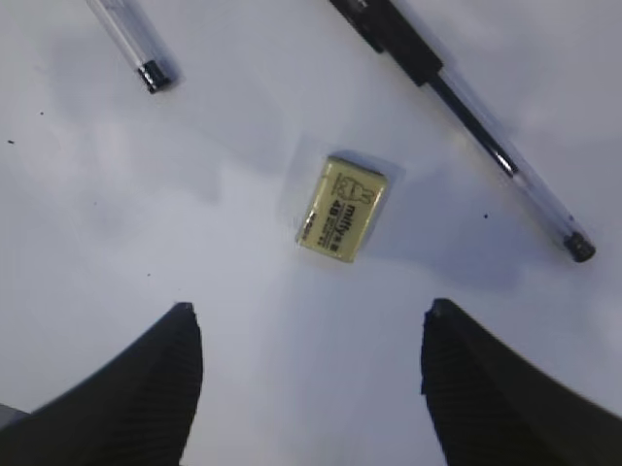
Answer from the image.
> What translation, sideways and vertical only, points the jaws at the pen @ (115, 15)? Roughly is fine. Say it as you would aloud.
six centimetres to the left; seven centimetres up
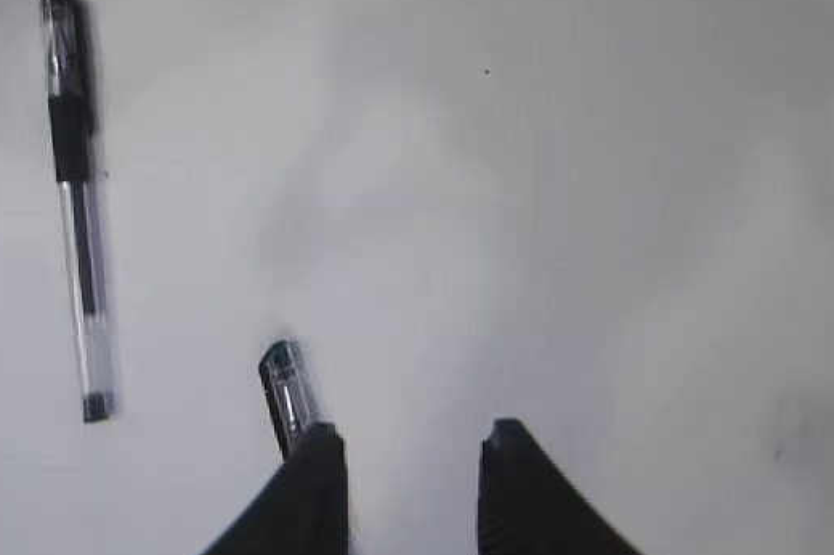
> What translation, sideways and vertical only, points the jaws at the pen @ (66, 37)? Roughly is fine. Say it as you would aloud.
eleven centimetres to the left; four centimetres up
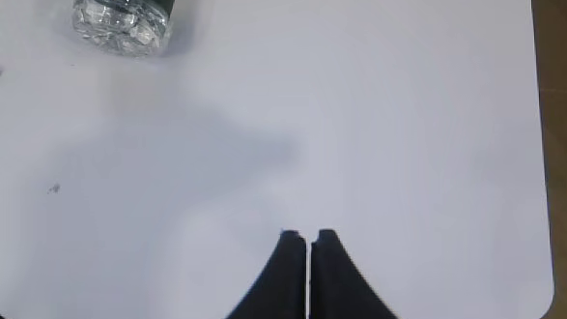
> What translation, sideways and vertical only, points the jaws at the bottle? Roughly is fine. Say it as you would aloud.
twelve centimetres to the left; three centimetres up
